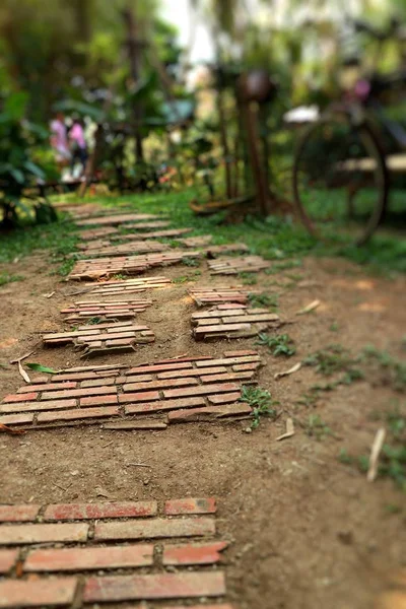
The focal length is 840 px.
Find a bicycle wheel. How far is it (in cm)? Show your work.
Location: (340, 181)
Edges: (335, 115), (345, 243)
Apparent span = sqrt((345 - 335)^2 + (243 - 115)^2) = 128 px
Actual span: about 68.5 cm
Depth = focal length * actual span / apparent span = 840 * 68.5 / 128 = 449.5 cm
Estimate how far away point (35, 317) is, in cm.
523.6
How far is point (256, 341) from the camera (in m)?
4.801
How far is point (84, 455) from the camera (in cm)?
469.3
